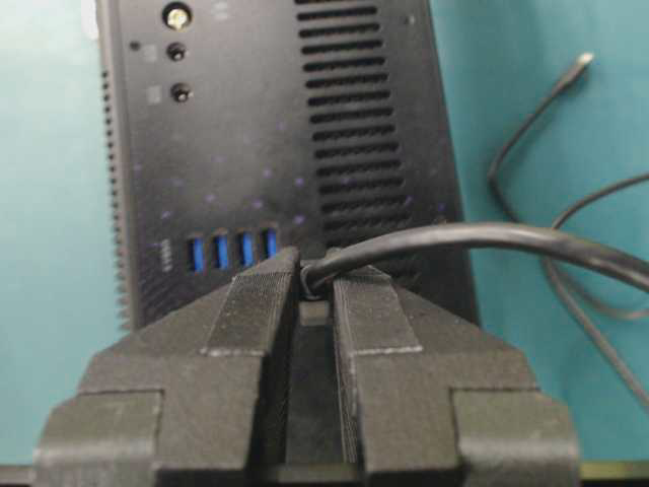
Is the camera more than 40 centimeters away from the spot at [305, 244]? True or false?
False

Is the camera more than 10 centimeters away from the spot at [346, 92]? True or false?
True

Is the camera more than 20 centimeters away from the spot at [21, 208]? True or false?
True

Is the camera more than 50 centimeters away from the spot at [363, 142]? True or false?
False

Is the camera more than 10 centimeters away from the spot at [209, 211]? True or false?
True

